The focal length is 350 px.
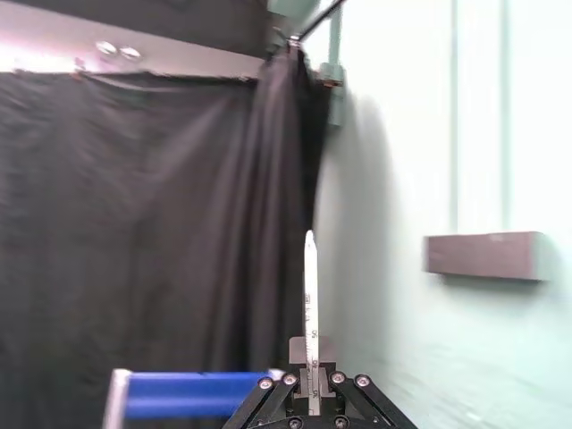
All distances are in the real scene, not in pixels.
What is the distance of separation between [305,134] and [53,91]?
1030 millimetres

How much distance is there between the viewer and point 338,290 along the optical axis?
1.317 metres

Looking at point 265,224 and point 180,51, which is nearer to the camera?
point 265,224

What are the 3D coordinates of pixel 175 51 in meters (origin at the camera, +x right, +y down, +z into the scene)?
(-0.880, -1.306, 2.701)

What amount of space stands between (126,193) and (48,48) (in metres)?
1.844

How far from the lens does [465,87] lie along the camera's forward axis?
811 mm

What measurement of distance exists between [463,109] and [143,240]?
3.680ft

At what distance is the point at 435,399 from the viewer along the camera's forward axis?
814mm

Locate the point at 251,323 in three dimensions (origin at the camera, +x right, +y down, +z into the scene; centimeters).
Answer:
(-11.9, 32.6, 110.5)

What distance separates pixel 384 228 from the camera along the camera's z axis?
1.071 meters

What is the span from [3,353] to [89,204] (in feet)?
1.996

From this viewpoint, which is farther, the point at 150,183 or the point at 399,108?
the point at 150,183

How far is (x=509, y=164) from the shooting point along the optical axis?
0.687 meters

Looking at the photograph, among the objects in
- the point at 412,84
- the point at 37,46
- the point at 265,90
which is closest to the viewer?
the point at 412,84

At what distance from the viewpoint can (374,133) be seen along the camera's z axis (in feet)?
3.852

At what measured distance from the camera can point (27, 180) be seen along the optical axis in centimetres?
134.6

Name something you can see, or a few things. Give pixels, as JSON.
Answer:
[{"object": "thermometer", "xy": [310, 299]}]

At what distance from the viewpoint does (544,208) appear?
2.020 ft
